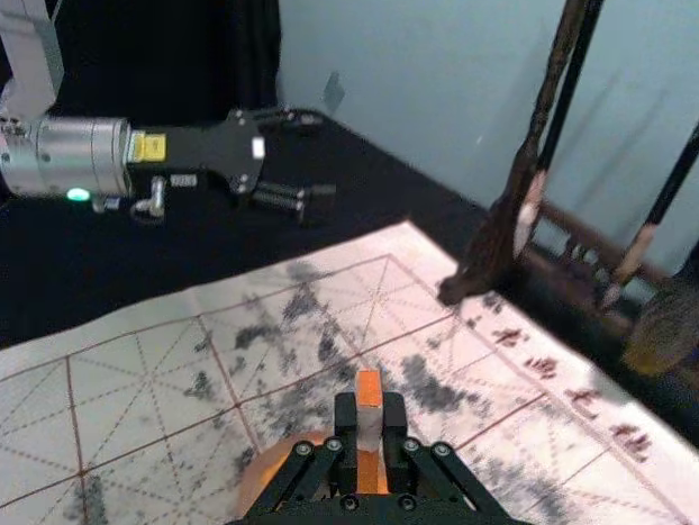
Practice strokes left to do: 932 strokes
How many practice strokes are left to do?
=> There are 932 strokes left to do.
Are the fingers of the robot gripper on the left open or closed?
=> They are open.
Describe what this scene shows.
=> A gripper at the bottom of the view holds an orange and white object above a pale sheet marked with a red grid and dark smudges. Another robot arm with a silver body and black gripper reaches in from the left over a dark cloth. Several brushes hang on the right in front of a light blue wall.
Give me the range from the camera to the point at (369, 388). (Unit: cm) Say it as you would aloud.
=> Fifteen centimetres.
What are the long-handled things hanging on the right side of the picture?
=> Brushes
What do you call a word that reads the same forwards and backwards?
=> A palindrome
